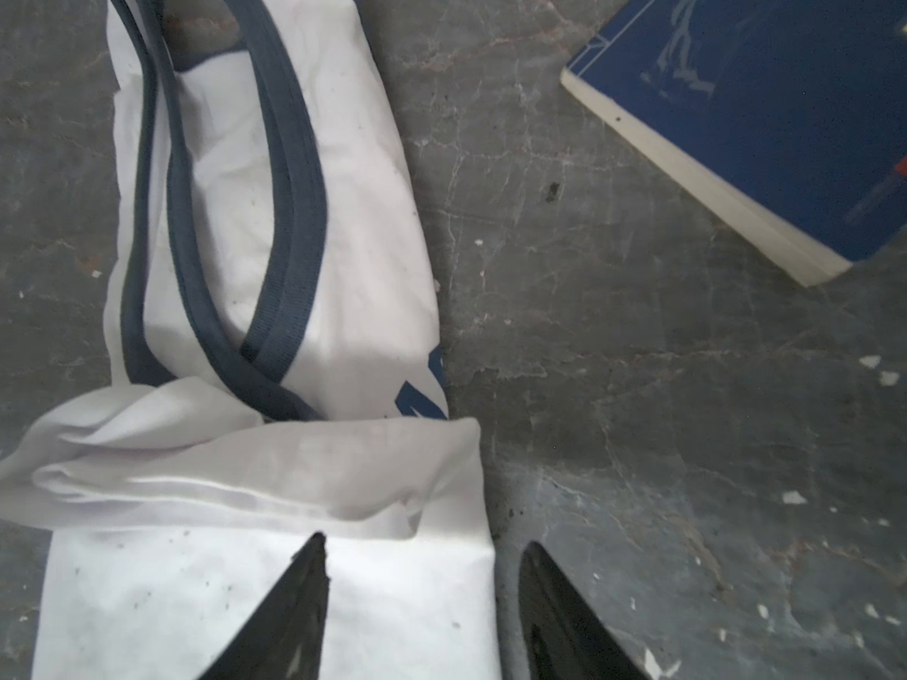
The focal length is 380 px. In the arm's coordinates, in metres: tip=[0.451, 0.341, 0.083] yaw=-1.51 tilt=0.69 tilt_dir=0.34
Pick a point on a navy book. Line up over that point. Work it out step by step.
Navy book: pixel (817, 118)
Spot straight below the gripper: (449, 513)
Error right in the picture ≈ 0.136 m
Error up in the picture ≈ 0.129 m
Picture right, in the arm's axes = (cos(yaw), sin(yaw)) = (cos(-1.51), sin(-1.51)) = (0.061, -0.998)
Picture up, in the arm's axes = (-sin(yaw), cos(yaw)) = (0.998, 0.061)
Move = error right × picture right + error up × picture up = 0.136 × (0.061, -0.998) + 0.129 × (0.998, 0.061) = (0.137, -0.128) m
Target = tip + move = (0.451, 0.341) + (0.137, -0.128) = (0.588, 0.213) m
Length of the move = √(0.137² + (-0.128)²) = 0.187 m
Lined up to begin with (within 0.02 m)? 0.187 ≥ 0.02, so no
